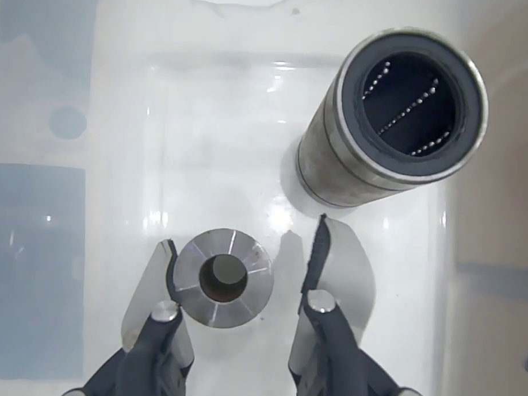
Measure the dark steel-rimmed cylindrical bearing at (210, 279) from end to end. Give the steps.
Real size ~ 3.6 cm
Edge pixels: (173, 285), (271, 271)
Size in pixels = sqrt((271 - 173)**2 + (285 - 271)**2) = 99 px
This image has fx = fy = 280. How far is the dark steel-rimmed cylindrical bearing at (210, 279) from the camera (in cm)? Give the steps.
Depth = focal length * real size / size in pixels = 280 * 3.6 / 99 = 10.2 cm
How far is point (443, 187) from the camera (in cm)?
15.3
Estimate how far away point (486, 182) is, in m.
0.13
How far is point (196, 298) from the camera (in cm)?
10.0
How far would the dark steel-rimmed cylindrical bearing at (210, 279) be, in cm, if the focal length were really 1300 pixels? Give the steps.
Depth = focal length * real size / size in pixels = 1300 * 3.6 / 99 = 47.3 cm
